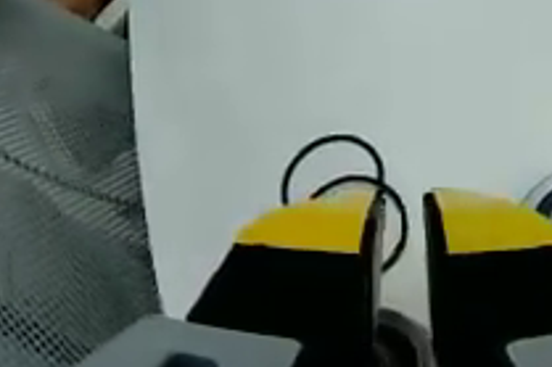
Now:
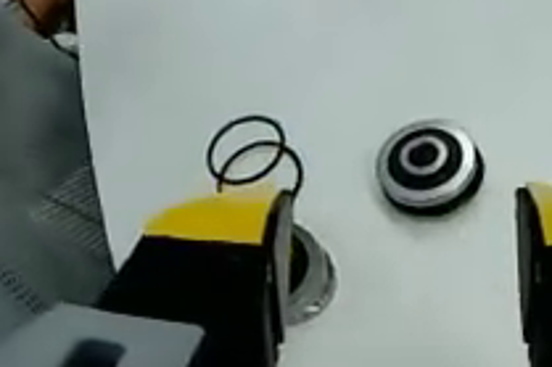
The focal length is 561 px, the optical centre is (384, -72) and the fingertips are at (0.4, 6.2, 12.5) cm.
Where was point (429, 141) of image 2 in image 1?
out of view
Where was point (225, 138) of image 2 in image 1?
[306, 164]
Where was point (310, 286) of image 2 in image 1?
out of view
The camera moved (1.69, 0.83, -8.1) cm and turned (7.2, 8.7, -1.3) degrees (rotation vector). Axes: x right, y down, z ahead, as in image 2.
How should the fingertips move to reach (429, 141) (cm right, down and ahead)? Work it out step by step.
In image 1: out of view, so can't triangulate
Estimated depth ≈ 21.7 cm
Right of the camera ≈ 1.8 cm
Down from the camera ≈ 8.7 cm
Offset = (right, down, depth) − fingertips = (1.8, 8.7, 21.7) − (0.4, 6.2, 12.5) = (1.4, 2.5, 9.2) cm
Between the fingers? no
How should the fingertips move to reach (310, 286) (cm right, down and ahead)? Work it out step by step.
In image 1: out of view, so can't triangulate
Estimated depth ≈ 17.3 cm
Right of the camera ≈ -2.7 cm
Down from the camera ≈ 13.1 cm
Offset = (right, down, depth) − fingertips = (-2.7, 13.1, 17.3) − (0.4, 6.2, 12.5) = (-3.1, 6.9, 4.8) cm
Between the fingers? no
